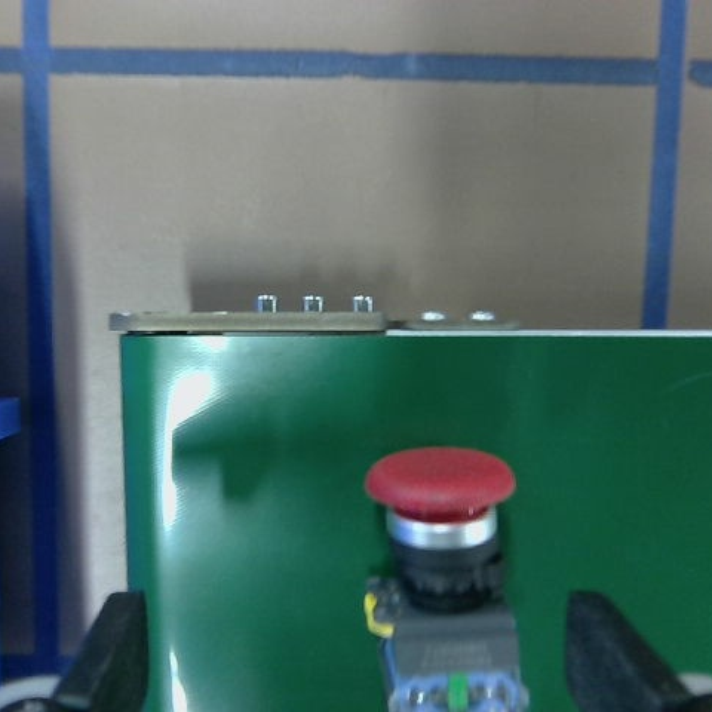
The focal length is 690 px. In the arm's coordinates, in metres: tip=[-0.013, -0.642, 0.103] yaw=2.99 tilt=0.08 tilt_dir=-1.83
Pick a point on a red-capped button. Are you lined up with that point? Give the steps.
Red-capped button: pixel (426, 482)
Spot straight below the gripper: (350, 542)
Gap right in the image ≈ 0.022 m
Gap up in the image ≈ 0.020 m
Image right, in the arm's axes = (cos(yaw), sin(yaw)) = (cos(2.99), sin(2.99)) = (-0.989, 0.151)
Image up, in the arm's axes = (-sin(yaw), cos(yaw)) = (-0.151, -0.989)
Move = gap right * image right + gap up * image up = 0.022 * (-0.989, 0.151) + 0.020 * (-0.151, -0.989) = (-0.025, -0.016) m
Target = tip + move = (-0.013, -0.642) + (-0.025, -0.016) = (-0.038, -0.658) m
Length of the move = sqrt((-0.025)^2 + (-0.016)^2) = 0.030 m
Lined up (within 0.02 m)? 0.030 >= 0.02, so no
